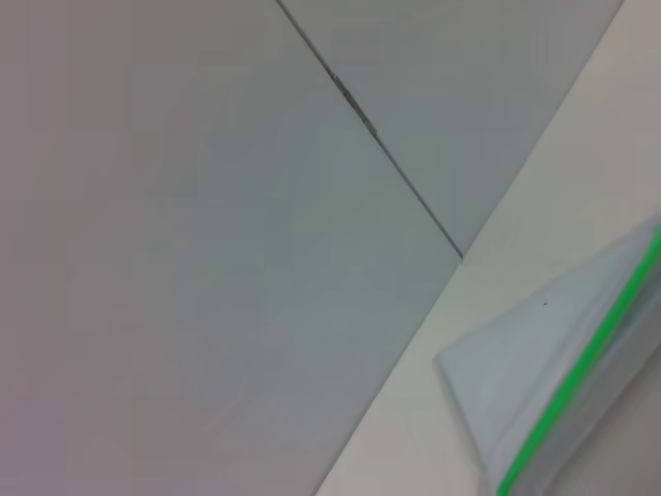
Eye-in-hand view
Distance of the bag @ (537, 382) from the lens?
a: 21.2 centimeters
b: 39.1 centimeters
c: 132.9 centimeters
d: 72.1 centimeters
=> b
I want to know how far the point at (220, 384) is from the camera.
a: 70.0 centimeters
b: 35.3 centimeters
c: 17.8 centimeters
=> b
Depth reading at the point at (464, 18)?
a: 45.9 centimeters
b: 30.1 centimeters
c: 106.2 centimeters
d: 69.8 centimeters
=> a
